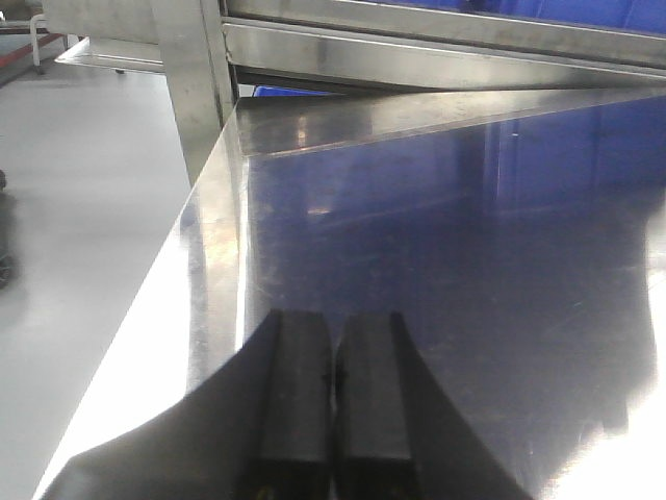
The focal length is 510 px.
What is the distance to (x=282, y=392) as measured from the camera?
3.21 inches

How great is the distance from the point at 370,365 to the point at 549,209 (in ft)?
1.074

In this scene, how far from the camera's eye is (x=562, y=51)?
1.991 feet

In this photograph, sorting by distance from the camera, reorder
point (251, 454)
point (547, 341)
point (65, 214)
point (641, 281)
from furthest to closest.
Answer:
point (65, 214) → point (641, 281) → point (547, 341) → point (251, 454)

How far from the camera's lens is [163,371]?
9.53 inches

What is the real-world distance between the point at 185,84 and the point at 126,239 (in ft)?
4.702

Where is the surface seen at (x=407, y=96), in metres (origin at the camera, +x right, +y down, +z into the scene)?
(0.099, -0.149, 0.590)

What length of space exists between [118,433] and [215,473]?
0.178 m

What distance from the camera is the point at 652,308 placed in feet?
0.982

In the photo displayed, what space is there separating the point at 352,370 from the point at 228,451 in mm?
29

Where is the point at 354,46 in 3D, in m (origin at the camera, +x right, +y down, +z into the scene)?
(0.036, -0.191, 0.548)

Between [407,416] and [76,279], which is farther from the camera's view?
[76,279]

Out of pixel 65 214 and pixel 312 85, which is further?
pixel 65 214

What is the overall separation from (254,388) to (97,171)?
2395 millimetres

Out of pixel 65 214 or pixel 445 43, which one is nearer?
pixel 445 43

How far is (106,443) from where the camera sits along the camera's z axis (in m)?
0.065

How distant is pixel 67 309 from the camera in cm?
155.5

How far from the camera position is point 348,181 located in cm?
41.8

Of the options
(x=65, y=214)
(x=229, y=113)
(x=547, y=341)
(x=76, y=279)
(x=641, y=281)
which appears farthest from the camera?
(x=65, y=214)

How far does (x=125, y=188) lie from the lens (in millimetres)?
2136

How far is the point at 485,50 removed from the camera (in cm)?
58.1

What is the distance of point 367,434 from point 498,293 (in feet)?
0.781

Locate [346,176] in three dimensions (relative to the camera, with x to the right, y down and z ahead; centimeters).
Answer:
(2.1, -4.2, 42.8)
